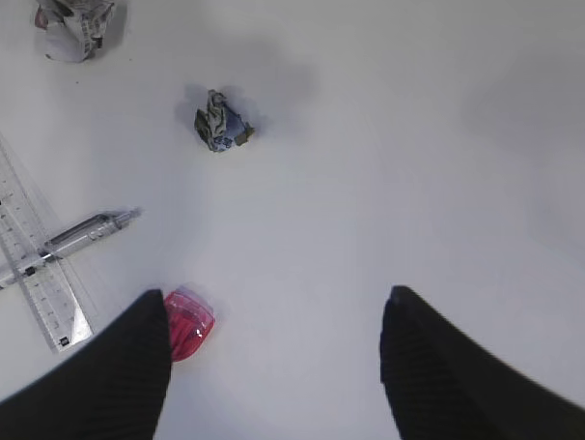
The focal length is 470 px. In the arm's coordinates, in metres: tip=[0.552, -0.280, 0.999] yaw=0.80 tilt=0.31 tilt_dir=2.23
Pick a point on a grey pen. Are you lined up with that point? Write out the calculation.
Grey pen: pixel (105, 224)
Where the gripper would land: (254, 201)
Error right in the image ≈ -0.097 m
Error up in the image ≈ -0.013 m
Image right, in the arm's axes = (cos(yaw), sin(yaw)) = (cos(0.80), sin(0.80)) = (0.697, 0.717)
Image up, in the arm's axes = (-sin(yaw), cos(yaw)) = (-0.717, 0.697)
Move = error right × image right + error up × image up = -0.097 × (0.697, 0.717) + (-0.013) × (-0.717, 0.697) = (-0.058, -0.079) m
Goal = tip + move = (0.552, -0.280) + (-0.058, -0.079) = (0.494, -0.359) m
Distance to move = √((-0.058)² + (-0.079)²) = 0.098 m
Lined up (within 0.02 m)? 0.098 ≥ 0.02, so no
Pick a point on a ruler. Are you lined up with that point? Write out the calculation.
Ruler: pixel (4, 201)
Where the gripper would land: (254, 201)
Error right in the image ≈ -0.163 m
Error up in the image ≈ 0.002 m
Image right, in the arm's axes = (cos(yaw), sin(yaw)) = (cos(0.80), sin(0.80)) = (0.697, 0.717)
Image up, in the arm's axes = (-sin(yaw), cos(yaw)) = (-0.717, 0.697)
Move = error right × image right + error up × image up = -0.163 × (0.697, 0.717) + 0.002 × (-0.717, 0.697) = (-0.115, -0.115) m
Goal = tip + move = (0.552, -0.280) + (-0.115, -0.115) = (0.437, -0.395) m
Distance to move = √((-0.115)² + (-0.115)²) = 0.163 m
Lined up (within 0.02 m)? 0.163 ≥ 0.02, so no
